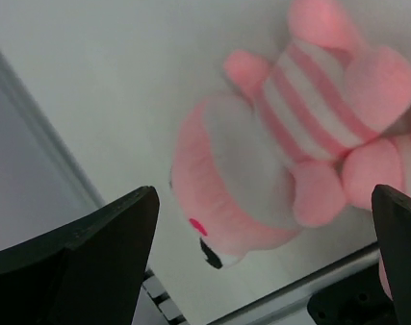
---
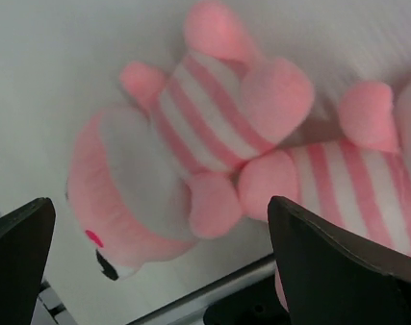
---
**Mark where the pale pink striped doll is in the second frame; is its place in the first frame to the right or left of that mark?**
right

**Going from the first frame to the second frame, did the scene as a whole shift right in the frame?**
no

